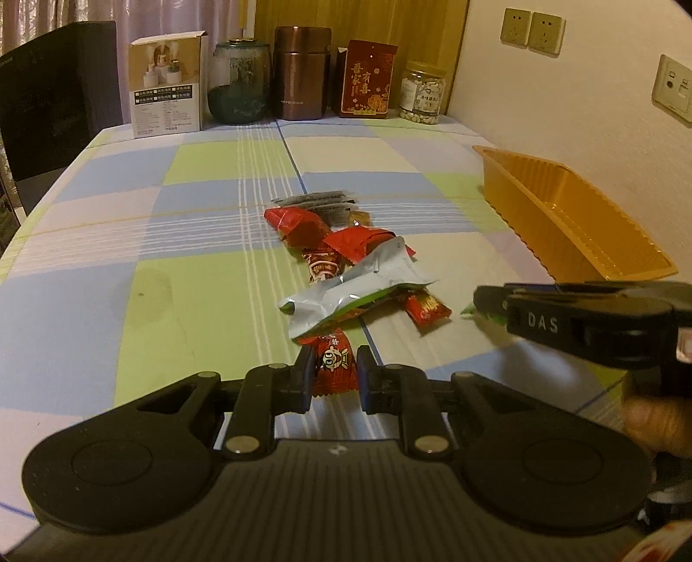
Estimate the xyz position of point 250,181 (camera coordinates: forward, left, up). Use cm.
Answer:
(37.6, 10.6, 11.4)

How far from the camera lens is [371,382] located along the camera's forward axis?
0.328 feet

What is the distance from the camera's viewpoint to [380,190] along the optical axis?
386mm

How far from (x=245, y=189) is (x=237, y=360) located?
0.230m

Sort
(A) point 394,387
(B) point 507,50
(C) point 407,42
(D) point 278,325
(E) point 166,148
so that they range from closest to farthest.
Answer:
(A) point 394,387 → (D) point 278,325 → (E) point 166,148 → (B) point 507,50 → (C) point 407,42

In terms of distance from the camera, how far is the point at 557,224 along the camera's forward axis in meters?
0.248

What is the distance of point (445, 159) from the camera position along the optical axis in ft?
1.639

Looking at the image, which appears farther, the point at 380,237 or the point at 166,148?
the point at 166,148

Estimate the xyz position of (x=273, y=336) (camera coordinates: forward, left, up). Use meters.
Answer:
(0.213, 0.042, -0.042)

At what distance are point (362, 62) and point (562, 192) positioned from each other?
44.0cm

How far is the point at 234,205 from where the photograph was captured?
1.091 ft

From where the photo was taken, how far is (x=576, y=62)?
1.180 ft

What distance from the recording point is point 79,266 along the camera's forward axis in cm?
23.3

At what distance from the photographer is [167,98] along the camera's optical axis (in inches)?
17.53

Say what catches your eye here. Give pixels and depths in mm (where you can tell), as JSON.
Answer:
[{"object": "silver pouch", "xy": [358, 289], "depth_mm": 222}, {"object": "glass jar", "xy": [240, 82]}, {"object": "nut jar", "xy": [421, 93], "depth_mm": 608}, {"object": "brown canister", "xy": [302, 73], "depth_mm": 522}, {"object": "white box", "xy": [166, 103], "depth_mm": 451}, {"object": "red snack packet", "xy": [334, 365], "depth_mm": 148}]

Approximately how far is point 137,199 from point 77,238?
0.298ft

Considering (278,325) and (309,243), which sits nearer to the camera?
(278,325)

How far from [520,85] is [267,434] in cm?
73.2
